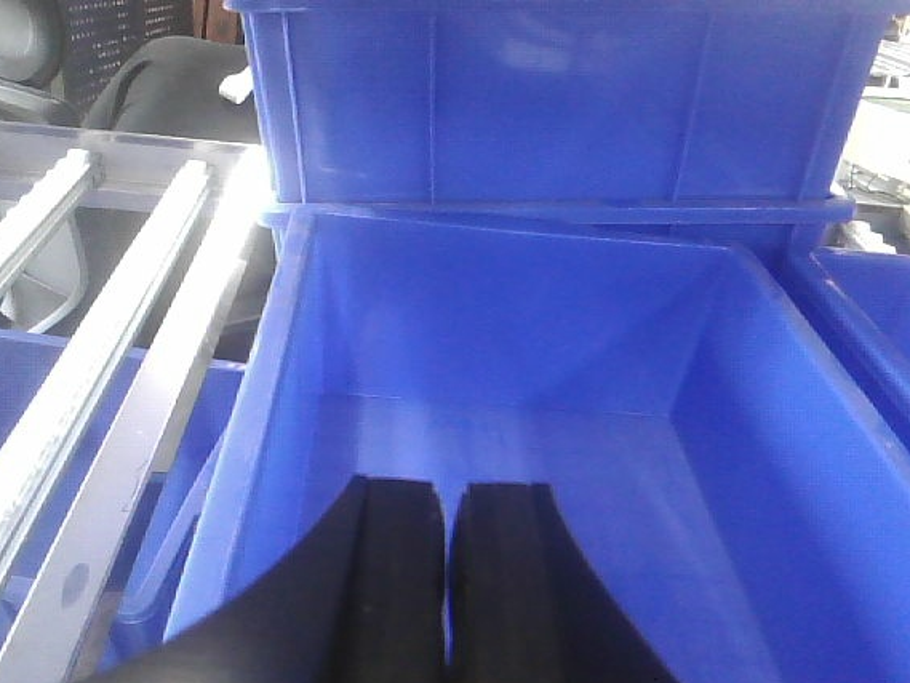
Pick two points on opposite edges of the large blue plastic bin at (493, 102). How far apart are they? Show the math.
Real size: about 42.7 cm
Edge pixels: (256, 102), (856, 102)
Size in the image = 856 - 256 = 600 px
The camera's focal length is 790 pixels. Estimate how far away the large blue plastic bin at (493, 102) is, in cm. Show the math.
Distance from the camera = focal length * real size / size in the image = 790 * 42.7 / 600 = 56.2 cm
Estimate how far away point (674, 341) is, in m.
0.64
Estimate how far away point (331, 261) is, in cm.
60.3
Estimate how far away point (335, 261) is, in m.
0.60
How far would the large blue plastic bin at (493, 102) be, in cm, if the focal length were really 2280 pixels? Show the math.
Distance from the camera = focal length * real size / size in the image = 2280 * 42.7 / 600 = 162.3 cm
